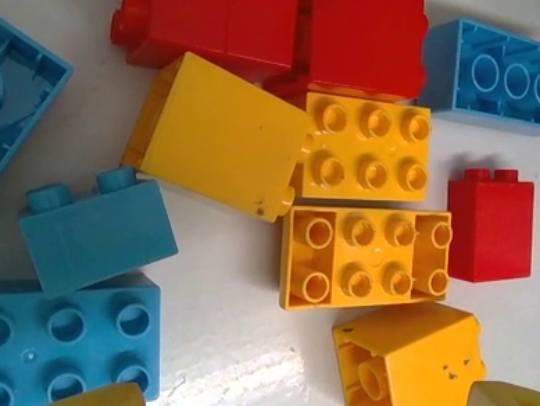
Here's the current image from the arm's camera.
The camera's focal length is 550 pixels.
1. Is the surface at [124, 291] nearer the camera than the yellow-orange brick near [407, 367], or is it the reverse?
The surface at [124, 291]
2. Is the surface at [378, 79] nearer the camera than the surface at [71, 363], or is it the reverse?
The surface at [71, 363]
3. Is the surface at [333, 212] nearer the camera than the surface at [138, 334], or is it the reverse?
The surface at [138, 334]
